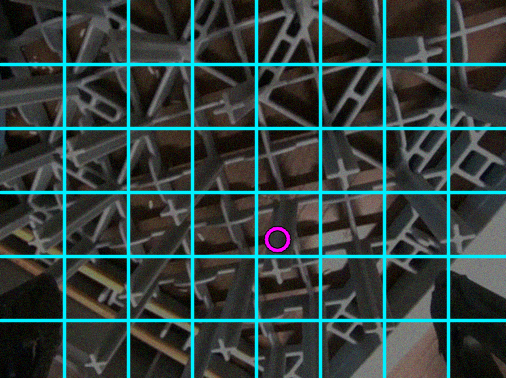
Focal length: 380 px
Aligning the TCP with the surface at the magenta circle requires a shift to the right.
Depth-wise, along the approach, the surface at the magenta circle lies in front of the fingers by 4.2 in.
